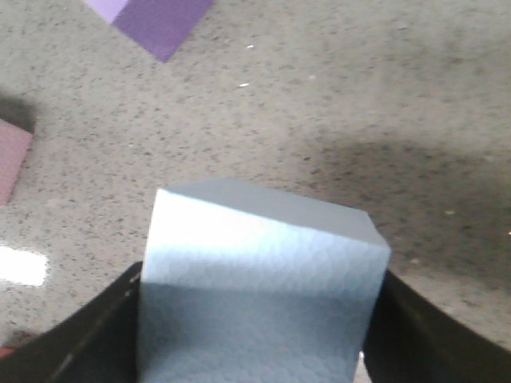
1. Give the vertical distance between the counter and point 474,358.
16 centimeters
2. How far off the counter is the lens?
24 centimeters
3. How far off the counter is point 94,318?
17 centimeters
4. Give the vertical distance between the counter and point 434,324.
15 centimeters
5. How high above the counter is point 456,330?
15 centimeters
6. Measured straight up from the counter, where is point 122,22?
5 centimeters
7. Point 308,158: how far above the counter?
0 centimeters
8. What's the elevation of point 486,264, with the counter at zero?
0 centimeters
